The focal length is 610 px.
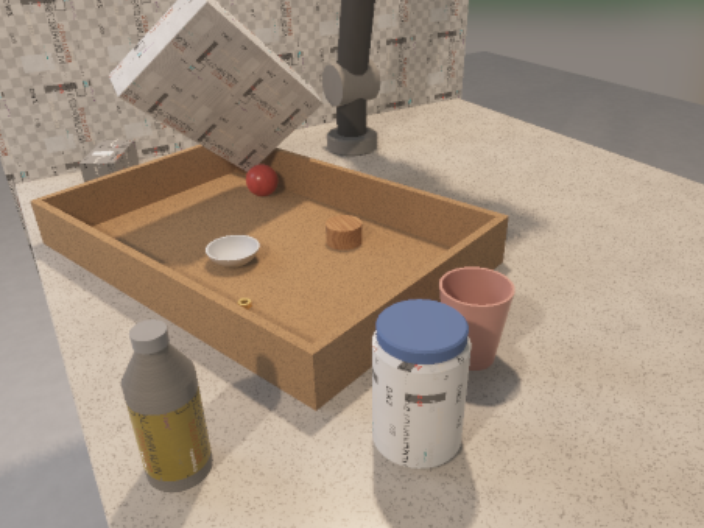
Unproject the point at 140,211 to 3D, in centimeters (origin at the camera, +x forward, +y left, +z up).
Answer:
(107.2, 37.0, 9.3)

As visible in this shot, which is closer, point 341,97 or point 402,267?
point 402,267

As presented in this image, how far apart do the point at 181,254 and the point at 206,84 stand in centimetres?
25.7

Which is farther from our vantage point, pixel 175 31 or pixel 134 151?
pixel 134 151

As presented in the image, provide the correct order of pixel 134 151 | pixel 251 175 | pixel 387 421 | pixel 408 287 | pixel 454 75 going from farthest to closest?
pixel 454 75, pixel 134 151, pixel 251 175, pixel 408 287, pixel 387 421

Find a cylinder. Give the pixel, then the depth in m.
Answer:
(343, 232), 0.920 m

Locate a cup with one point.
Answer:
(478, 316)

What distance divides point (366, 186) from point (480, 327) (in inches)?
16.44

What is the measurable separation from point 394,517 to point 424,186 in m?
0.73

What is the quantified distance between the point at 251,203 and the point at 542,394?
0.63 metres

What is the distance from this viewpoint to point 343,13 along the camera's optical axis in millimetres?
1166

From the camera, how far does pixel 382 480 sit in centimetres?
55.9

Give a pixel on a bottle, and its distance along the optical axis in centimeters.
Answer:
[165,410], 50.3 centimeters

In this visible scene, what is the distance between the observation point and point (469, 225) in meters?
0.90

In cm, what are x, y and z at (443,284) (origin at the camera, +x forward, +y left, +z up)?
(68.0, -10.1, -2.2)

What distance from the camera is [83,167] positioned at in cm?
107.6

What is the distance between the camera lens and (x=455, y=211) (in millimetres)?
905

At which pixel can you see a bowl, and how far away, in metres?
(232, 249), 0.929 metres

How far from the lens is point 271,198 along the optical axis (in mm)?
1108

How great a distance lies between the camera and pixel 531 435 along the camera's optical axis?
1.983 feet

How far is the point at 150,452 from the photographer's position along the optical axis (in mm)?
527
